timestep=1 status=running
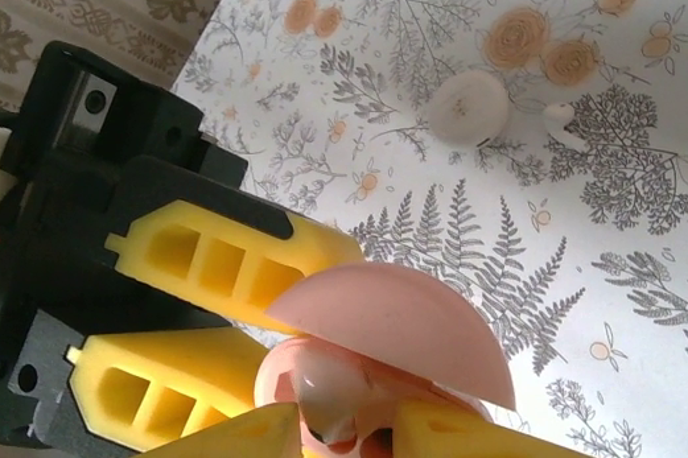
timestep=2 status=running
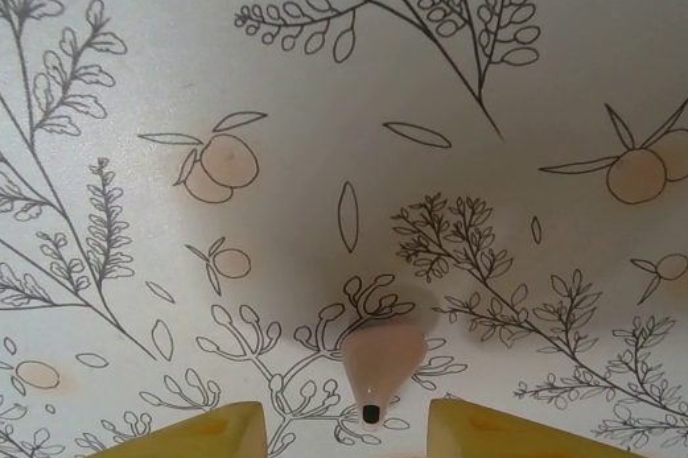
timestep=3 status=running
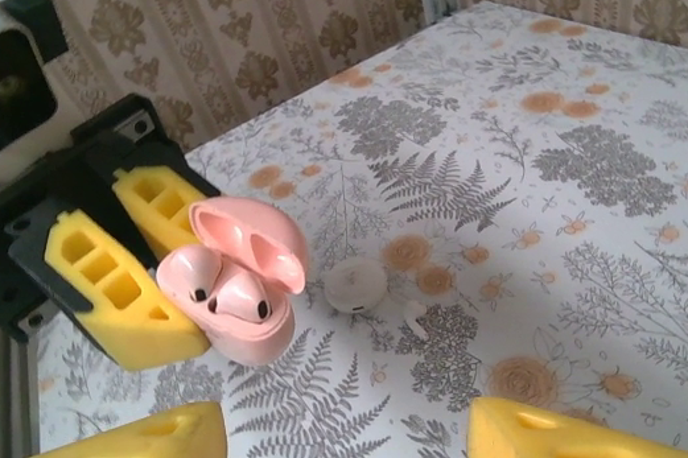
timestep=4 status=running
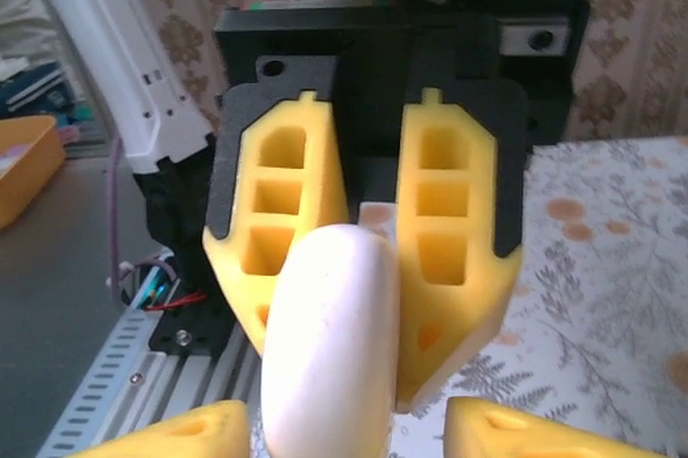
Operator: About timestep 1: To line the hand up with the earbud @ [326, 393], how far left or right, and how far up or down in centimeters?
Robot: 0.4cm left / 0.5cm up
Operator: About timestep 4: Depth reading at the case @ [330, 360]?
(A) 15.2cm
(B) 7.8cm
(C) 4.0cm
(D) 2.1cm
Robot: B
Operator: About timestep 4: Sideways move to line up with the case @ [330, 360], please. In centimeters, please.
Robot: 0.3cm left
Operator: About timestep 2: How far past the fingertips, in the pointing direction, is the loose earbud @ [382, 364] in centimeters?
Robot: 1.1cm
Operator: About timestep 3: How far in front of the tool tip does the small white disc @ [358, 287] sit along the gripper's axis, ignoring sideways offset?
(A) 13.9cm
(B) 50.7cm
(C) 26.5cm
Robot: C
